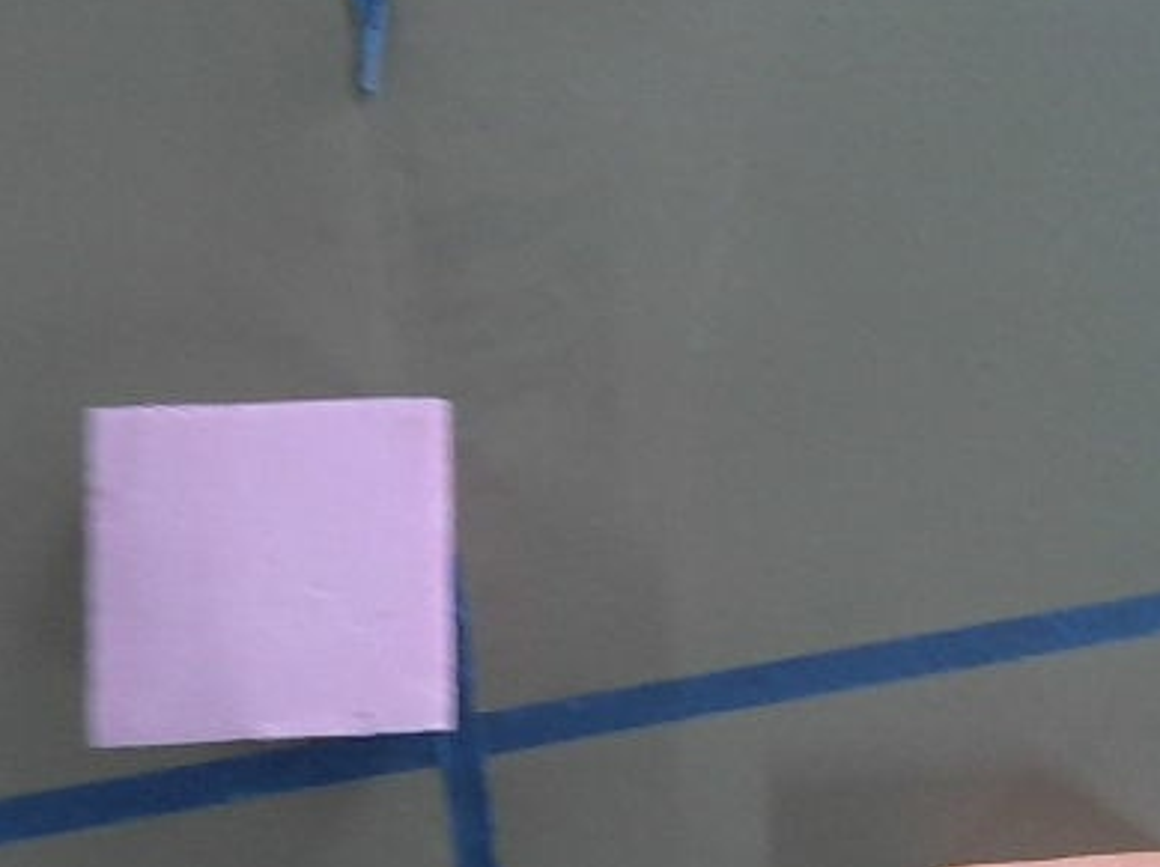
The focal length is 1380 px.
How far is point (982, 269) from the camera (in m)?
0.319
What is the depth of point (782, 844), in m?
0.313
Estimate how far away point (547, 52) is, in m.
0.306
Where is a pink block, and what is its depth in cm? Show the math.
Position in the image: (269, 543)
Edges: (87, 577), (450, 567)
Size in pixels = sqrt((450 - 87)**2 + (577 - 567)**2) = 363 px
Physical size ~ 6.3 cm
Depth = focal length * physical size / size in pixels = 1380 * 6.3 / 363 = 24.0 cm
